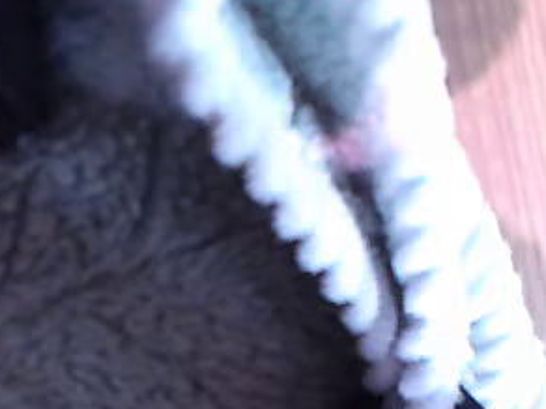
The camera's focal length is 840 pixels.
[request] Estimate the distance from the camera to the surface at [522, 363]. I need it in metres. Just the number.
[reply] 0.131
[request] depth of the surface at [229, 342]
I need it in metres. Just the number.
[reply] 0.117
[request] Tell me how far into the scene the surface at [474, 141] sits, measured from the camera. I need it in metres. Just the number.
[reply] 0.138
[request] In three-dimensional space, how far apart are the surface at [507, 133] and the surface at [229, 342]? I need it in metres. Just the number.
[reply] 0.059
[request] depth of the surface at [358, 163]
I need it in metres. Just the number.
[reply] 0.109
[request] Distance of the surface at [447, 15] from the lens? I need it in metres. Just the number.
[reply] 0.135
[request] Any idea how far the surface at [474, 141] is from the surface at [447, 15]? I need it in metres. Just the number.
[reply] 0.021
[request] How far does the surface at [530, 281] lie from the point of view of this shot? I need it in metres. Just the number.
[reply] 0.141
